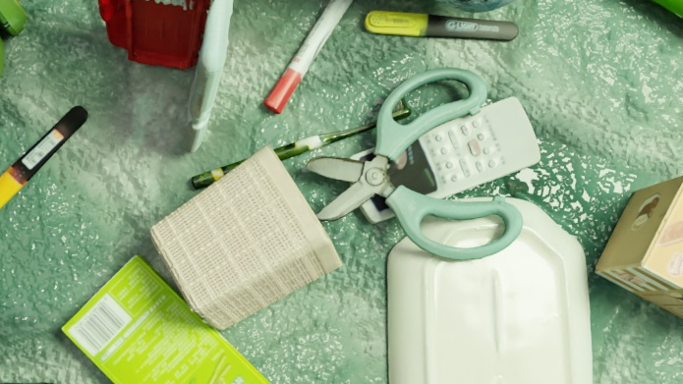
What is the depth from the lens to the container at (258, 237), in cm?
67.7
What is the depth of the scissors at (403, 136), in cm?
69.7
